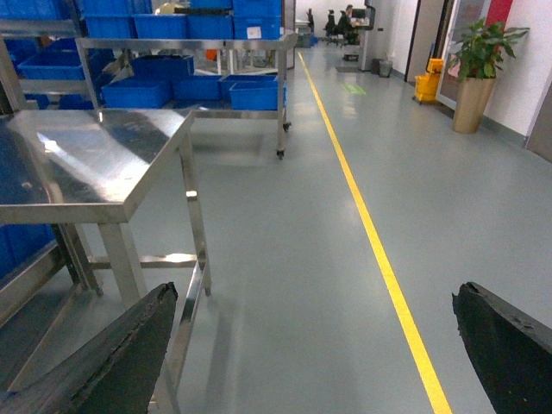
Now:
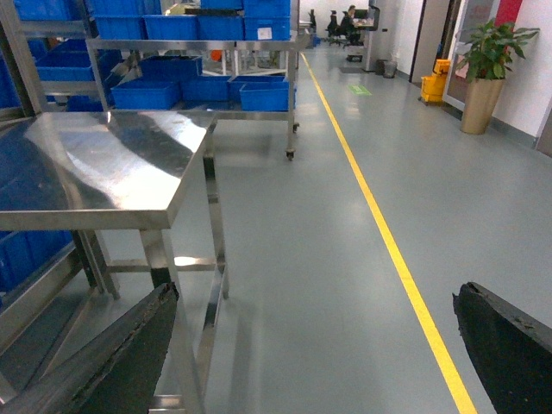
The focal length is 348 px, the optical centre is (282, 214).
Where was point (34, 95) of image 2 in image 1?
[11, 93]
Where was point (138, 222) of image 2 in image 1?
[96, 215]
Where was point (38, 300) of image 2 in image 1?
[17, 296]
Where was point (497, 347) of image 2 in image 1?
on the gripper
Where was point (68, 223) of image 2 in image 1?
[27, 218]
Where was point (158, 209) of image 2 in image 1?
[116, 203]
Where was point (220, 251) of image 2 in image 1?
[201, 248]
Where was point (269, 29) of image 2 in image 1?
[258, 28]
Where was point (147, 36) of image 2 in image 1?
[137, 35]
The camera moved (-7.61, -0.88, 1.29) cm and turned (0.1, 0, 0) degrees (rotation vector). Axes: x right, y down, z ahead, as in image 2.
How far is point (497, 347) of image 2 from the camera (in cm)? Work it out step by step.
Same point in image 1: it moves with the camera, so can't triangulate
Depth: about 8.4 cm
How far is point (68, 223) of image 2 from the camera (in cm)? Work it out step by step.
Same point in image 1: (27, 218)
Lens distortion: small
Without the rotation = (27, 218) rotated by (-0.1, 0, 0) degrees = (27, 219)
Shift in x = 27 - 68 = -41 px
Pixels from centre = 27 - 282 = -255 px
Depth = (focal length * move right - pixels from centre * move ahead) / shift = (348 * (-7.61) - (-255) * 1.29) / (-41) = (-2648.28 - (-328.95)) / (-41) = -2319.33 / (-41) = 56.6 cm
